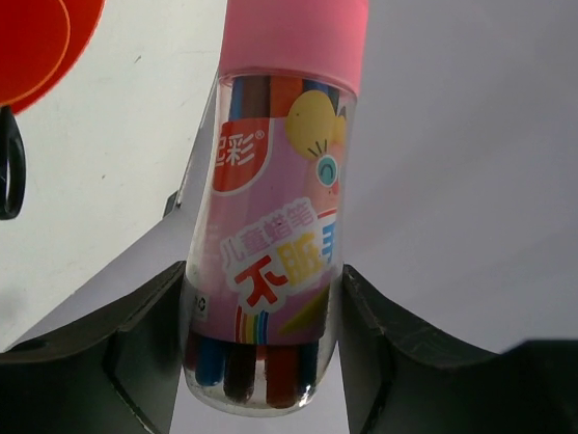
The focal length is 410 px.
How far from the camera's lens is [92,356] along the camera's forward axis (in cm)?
6.9

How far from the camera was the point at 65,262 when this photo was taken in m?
0.698

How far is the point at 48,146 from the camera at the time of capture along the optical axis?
1.417ft

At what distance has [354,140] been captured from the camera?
0.615m

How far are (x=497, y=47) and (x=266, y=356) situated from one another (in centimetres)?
45.1

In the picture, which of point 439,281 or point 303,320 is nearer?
point 303,320

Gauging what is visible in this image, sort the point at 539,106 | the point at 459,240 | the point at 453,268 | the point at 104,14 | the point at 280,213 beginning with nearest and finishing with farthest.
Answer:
the point at 280,213 < the point at 104,14 < the point at 539,106 < the point at 459,240 < the point at 453,268

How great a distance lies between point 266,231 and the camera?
0.109 meters

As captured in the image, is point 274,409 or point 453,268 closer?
point 274,409

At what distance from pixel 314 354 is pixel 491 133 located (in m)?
0.466

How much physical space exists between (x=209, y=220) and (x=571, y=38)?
43.9 centimetres

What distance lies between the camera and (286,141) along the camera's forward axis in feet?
0.360

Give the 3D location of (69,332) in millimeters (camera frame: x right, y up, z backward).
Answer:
(-45, -24, -81)

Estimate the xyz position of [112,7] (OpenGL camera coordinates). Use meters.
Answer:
(-0.162, 0.191, -0.369)

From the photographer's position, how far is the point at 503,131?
0.482 m

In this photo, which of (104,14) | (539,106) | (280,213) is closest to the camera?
(280,213)

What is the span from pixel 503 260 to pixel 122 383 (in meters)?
0.618

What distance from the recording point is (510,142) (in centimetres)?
48.7

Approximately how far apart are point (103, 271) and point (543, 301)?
885 millimetres

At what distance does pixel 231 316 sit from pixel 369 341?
39 mm

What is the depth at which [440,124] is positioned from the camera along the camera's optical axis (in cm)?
52.2

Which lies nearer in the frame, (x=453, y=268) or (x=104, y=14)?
(x=104, y=14)

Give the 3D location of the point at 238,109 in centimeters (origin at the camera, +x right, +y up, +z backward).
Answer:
(-1.4, 3.0, -11.4)
